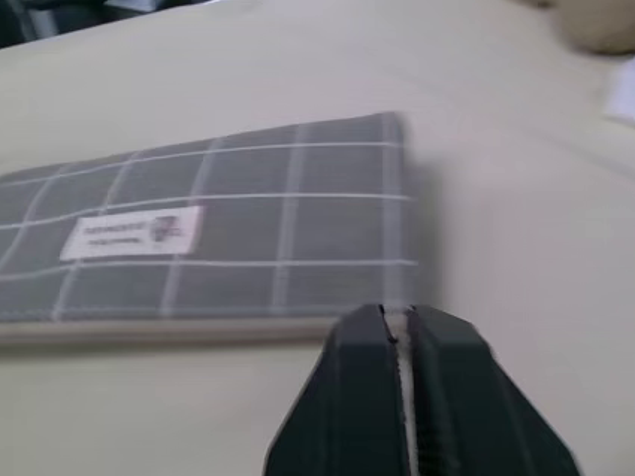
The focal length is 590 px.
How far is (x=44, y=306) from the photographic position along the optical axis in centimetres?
20.9

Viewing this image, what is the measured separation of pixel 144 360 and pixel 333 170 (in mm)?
108

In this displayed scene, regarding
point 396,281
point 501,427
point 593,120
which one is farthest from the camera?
point 593,120

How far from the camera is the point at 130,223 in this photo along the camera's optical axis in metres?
0.238

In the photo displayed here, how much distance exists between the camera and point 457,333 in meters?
0.081

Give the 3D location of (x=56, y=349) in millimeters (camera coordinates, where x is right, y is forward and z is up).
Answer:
(-92, 209, -40)

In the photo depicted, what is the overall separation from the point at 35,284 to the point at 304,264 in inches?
3.93

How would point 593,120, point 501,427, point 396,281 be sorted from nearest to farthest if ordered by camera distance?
point 501,427 → point 396,281 → point 593,120

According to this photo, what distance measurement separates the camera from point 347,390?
7.0 cm

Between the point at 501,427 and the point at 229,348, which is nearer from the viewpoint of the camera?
the point at 501,427

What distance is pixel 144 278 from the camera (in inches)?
8.37

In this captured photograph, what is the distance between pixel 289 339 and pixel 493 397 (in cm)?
13.3

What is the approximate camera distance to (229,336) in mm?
199

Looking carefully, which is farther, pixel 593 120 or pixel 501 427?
pixel 593 120

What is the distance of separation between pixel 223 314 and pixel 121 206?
82mm

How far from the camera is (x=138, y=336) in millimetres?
202

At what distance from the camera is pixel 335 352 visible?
0.253 ft

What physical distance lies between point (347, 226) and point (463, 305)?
52mm

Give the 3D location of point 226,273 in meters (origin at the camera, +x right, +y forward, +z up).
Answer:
(-0.032, 0.209, -0.013)

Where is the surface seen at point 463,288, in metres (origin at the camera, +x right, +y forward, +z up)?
(0.053, 0.210, -0.018)

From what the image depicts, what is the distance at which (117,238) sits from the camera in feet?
0.765

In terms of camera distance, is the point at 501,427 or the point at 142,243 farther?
the point at 142,243
